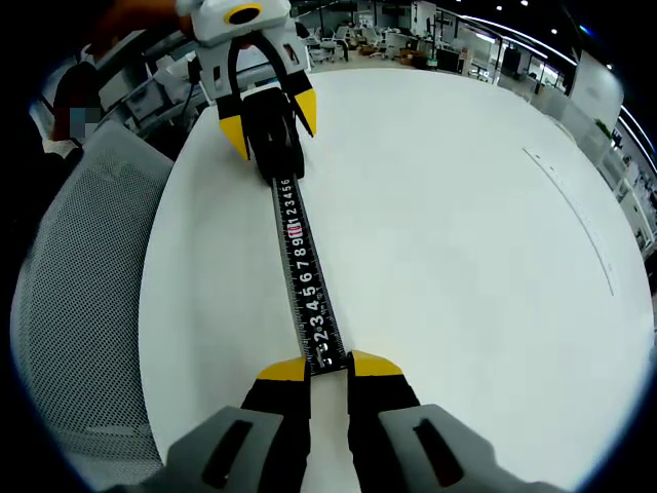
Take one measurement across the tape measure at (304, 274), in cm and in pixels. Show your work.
True span ≈ 2.4 cm
Opposite edges: (286, 279), (320, 270)
Apparent span = √((320 − 286)² + (279 − 270)²) = 35 px
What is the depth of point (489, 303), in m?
0.131
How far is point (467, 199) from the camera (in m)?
0.180
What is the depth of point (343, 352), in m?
0.117
